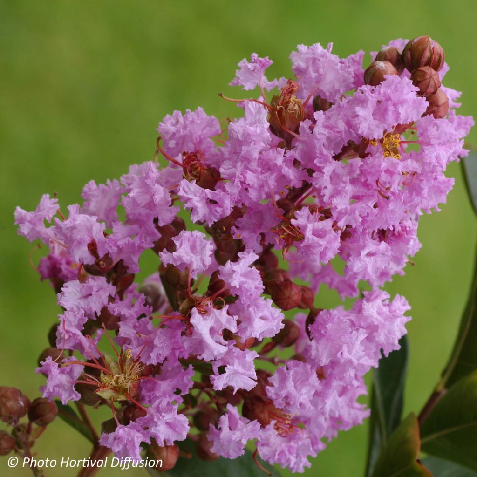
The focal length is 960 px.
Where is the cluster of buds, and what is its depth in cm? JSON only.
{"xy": [418, 67], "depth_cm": 20.8}
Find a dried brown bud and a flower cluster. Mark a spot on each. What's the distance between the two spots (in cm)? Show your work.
Dried brown bud: at (423, 54), depth ≈ 20.6 cm
Flower cluster: at (252, 257), depth ≈ 20.3 cm
Offset across the image ≈ 5.7 cm
Depth offset = 20.6 - 20.3 = 0.3 cm
Total distance = √(offset across the image² + depth offset²) = √(5.7² + 0.3²) = 5.7 cm
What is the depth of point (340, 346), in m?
0.213
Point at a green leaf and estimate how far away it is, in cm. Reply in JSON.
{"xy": [74, 420], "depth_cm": 23.1}
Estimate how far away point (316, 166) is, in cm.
20.4
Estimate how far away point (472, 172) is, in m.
0.281
